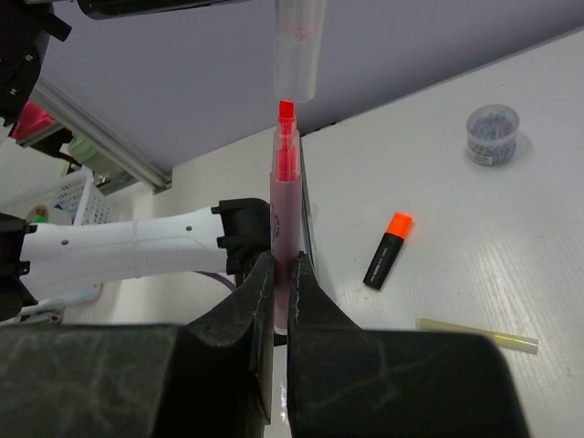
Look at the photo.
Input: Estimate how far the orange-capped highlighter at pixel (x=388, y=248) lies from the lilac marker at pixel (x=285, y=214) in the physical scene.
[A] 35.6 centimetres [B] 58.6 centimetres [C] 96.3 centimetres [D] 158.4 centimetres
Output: [A]
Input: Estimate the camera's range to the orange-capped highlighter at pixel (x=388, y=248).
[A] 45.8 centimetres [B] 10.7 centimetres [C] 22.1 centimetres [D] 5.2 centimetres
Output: [A]
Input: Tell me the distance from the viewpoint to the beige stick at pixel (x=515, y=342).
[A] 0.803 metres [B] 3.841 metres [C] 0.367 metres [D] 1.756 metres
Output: [C]
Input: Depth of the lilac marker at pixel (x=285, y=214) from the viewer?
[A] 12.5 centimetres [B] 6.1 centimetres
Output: [A]
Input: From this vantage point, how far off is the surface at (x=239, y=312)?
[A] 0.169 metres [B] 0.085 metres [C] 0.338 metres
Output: [B]
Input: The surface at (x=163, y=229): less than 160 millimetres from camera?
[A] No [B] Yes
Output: [A]
